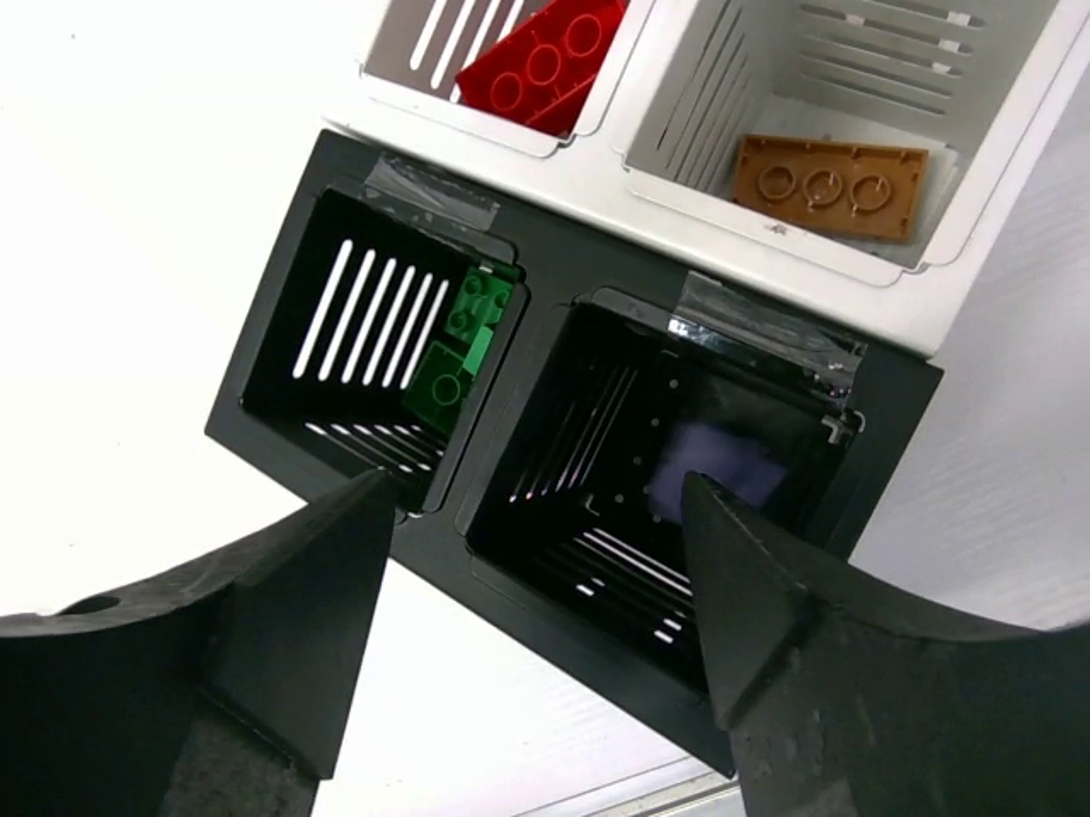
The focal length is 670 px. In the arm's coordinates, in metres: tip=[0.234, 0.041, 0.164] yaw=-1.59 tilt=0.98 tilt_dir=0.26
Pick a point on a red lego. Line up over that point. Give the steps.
Red lego: at (532, 80)
Where the gripper would land: (669, 466)
Offset right in the picture ≈ -0.030 m
Offset up in the picture ≈ 0.131 m
Picture right, in the arm's axes = (cos(yaw), sin(yaw)) = (cos(-1.59), sin(-1.59)) = (-0.019, -1.000)
Picture up, in the arm's axes = (-sin(yaw), cos(yaw)) = (1.000, -0.019)
Move = offset right · picture right + offset up · picture up = -0.030 · (-0.019, -1.000) + 0.131 · (1.000, -0.019) = (0.132, 0.028) m
New position = tip + move = (0.234, 0.041) + (0.132, 0.028) = (0.366, 0.069) m
Distance to move = √(0.132² + 0.028²) = 0.135 m
Lined up already (within 0.02 m)? 0.135 ≥ 0.02, so no
